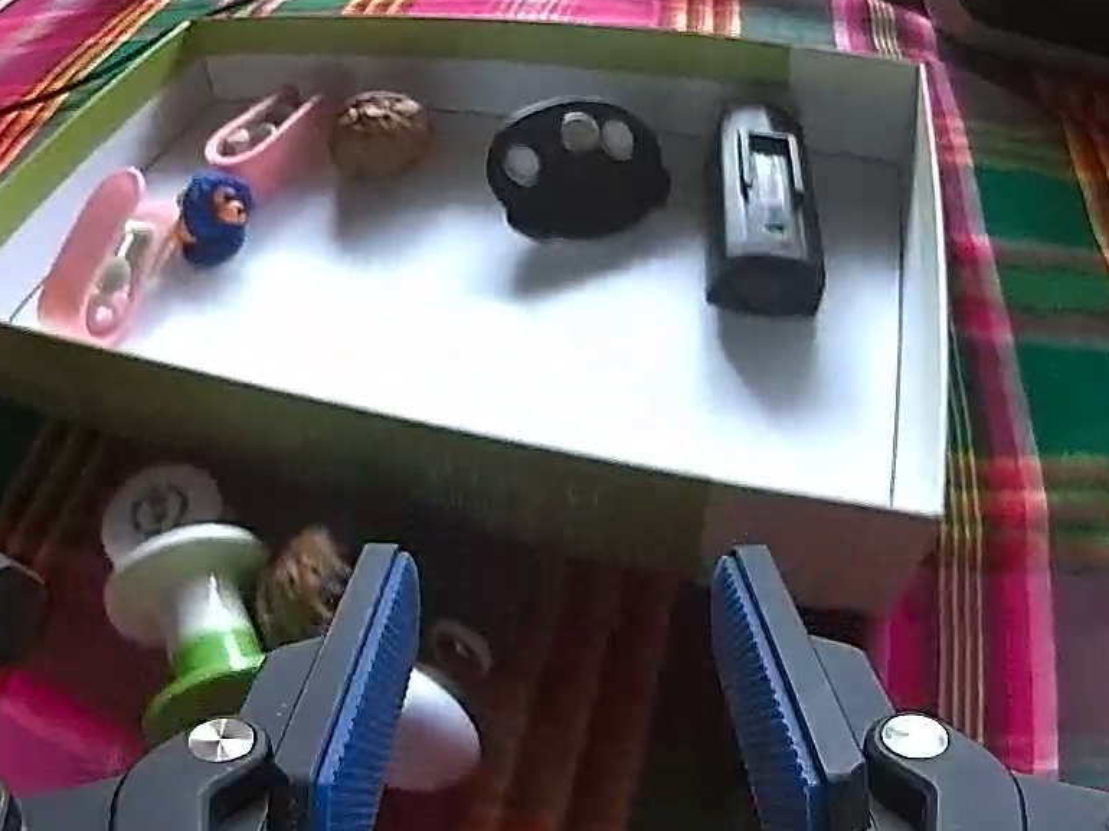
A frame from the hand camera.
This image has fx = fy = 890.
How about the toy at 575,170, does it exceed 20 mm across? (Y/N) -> Y
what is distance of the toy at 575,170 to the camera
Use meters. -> Its depth is about 0.220 m.
